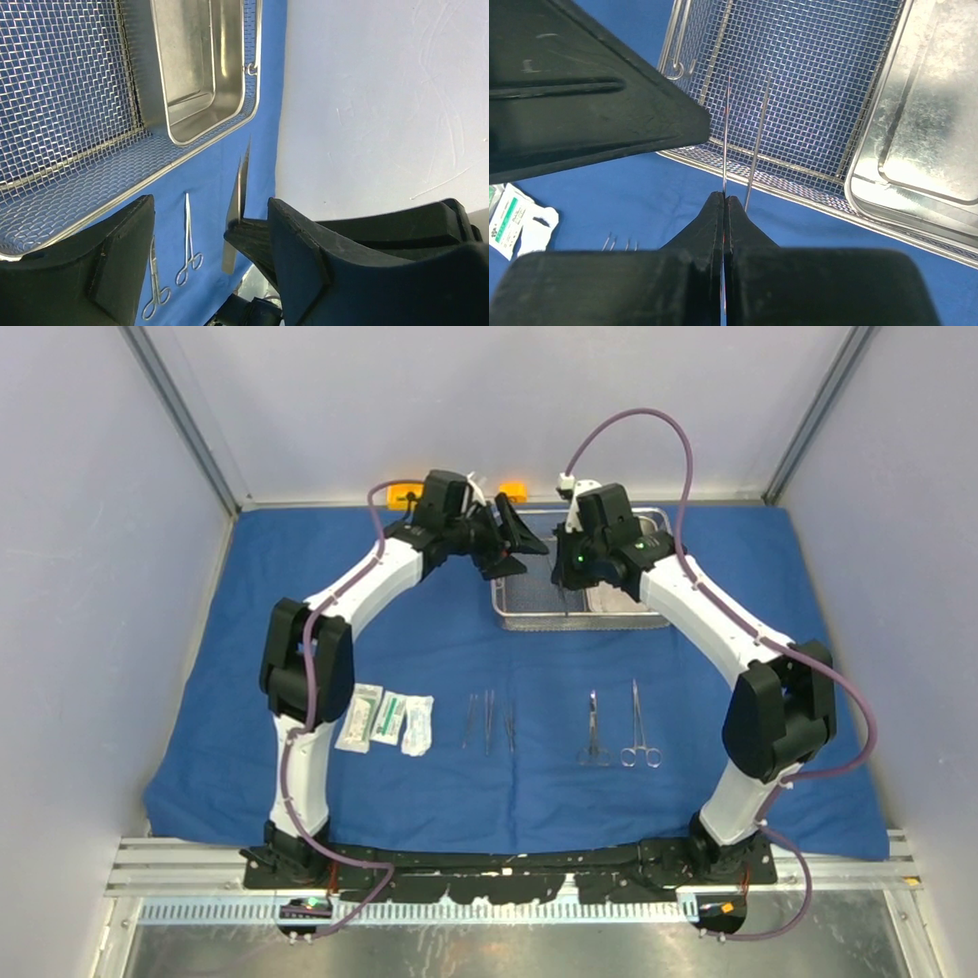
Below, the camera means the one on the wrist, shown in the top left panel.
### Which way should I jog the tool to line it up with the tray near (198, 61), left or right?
left

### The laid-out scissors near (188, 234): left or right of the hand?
left

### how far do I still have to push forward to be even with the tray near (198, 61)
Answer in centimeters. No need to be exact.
26

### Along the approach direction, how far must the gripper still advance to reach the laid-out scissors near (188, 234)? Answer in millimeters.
127

